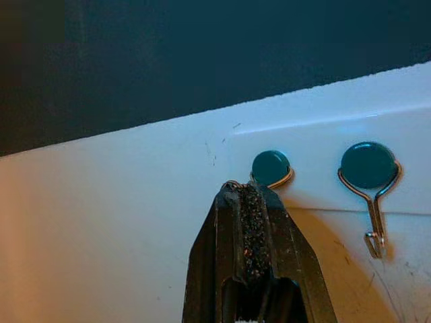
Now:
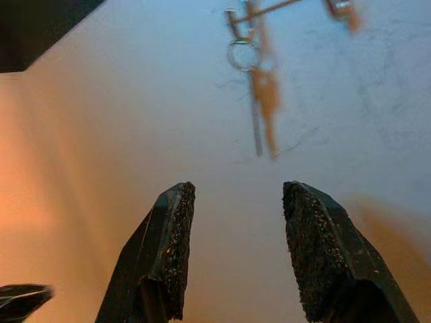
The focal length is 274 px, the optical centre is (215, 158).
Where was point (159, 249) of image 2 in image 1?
on the gripper
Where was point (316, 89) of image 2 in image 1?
hidden
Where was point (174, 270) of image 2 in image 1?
on the gripper
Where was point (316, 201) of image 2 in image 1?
on the gripper
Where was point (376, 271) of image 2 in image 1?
on the gripper
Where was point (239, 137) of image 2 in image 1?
hidden
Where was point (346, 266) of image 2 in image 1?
on the gripper
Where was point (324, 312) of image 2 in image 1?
on the gripper
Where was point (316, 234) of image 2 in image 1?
on the gripper
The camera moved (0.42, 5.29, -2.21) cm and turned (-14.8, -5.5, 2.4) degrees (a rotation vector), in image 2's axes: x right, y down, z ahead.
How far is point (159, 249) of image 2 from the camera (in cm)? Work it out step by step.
Same point in image 1: it moves with the camera, so can't triangulate
Estimated depth ≈ 7.3 cm
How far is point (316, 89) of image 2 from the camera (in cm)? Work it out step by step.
Same point in image 1: hidden, so can't triangulate
Estimated depth ≈ 15.4 cm
